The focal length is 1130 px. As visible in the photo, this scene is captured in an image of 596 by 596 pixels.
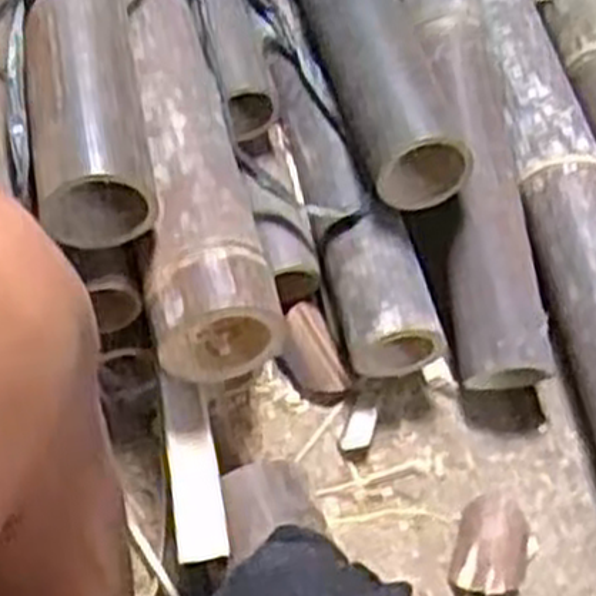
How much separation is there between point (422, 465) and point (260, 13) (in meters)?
0.401

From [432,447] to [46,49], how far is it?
1.281 ft

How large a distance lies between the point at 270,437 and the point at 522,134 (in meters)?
0.331

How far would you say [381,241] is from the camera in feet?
2.714

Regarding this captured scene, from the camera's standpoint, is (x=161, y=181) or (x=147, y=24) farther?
(x=147, y=24)

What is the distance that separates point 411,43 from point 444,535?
38.0cm

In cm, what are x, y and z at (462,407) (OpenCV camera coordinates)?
(11.8, 7.9, 84.9)

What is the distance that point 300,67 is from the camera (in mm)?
938

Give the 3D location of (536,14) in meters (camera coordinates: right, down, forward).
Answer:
(0.206, -0.247, 1.000)

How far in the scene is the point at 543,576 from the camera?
30.70 inches

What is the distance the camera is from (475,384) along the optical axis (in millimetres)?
848

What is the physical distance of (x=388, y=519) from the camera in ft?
2.606

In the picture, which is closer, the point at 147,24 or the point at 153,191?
the point at 153,191

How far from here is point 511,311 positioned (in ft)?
2.716

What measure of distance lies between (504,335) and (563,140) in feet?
0.622

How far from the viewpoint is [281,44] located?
3.168ft

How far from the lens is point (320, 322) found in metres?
0.861

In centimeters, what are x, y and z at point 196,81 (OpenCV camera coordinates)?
(-7.3, -15.6, 80.4)

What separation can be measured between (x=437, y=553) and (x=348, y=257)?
214 millimetres

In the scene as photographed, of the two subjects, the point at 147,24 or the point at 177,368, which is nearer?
the point at 177,368

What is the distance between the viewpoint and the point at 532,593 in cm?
77.3
